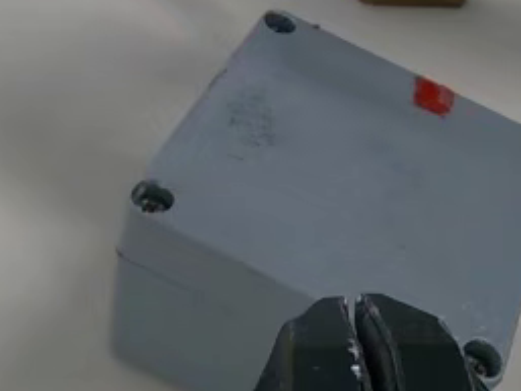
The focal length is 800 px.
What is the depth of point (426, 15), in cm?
26.9
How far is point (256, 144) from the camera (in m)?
0.147
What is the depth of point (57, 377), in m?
0.161
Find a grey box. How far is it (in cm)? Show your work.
Pixel: (327, 171)
Edge pixels: (153, 162), (511, 334)
Size in the image = √((511 - 153)² + (334 - 162)²) = 397 px
True size ≈ 6.8 cm
Distance = focal length · true size / size in the image = 800 · 6.8 / 397 = 13.7 cm
